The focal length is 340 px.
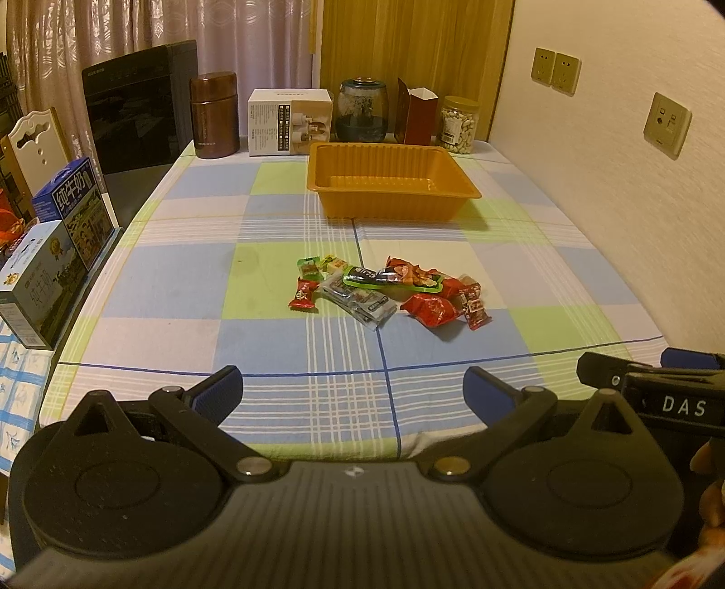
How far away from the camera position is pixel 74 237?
2.276 feet

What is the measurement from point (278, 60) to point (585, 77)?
4.458 feet

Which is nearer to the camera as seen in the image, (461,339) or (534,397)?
(534,397)

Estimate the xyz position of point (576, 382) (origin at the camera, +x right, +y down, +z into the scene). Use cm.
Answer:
(26.1, 11.3, 32.4)

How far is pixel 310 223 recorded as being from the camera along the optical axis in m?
0.525

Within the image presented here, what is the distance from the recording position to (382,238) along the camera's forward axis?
50.5 centimetres

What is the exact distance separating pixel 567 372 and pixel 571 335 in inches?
2.57

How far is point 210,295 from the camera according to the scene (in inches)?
15.48

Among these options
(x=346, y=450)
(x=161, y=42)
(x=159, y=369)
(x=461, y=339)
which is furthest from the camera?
(x=161, y=42)

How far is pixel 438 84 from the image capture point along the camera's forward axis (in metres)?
0.781

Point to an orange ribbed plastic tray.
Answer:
[390, 208]

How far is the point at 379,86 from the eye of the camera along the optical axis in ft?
2.240

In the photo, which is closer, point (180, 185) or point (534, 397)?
point (534, 397)

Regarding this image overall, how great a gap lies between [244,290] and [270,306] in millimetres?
45

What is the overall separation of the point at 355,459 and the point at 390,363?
0.108m

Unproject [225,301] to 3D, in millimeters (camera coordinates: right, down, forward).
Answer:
(-155, 18, 389)

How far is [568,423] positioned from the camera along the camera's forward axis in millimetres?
77

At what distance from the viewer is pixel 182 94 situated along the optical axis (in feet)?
2.616

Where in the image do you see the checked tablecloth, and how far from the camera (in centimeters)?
(181, 281), 40.7 centimeters
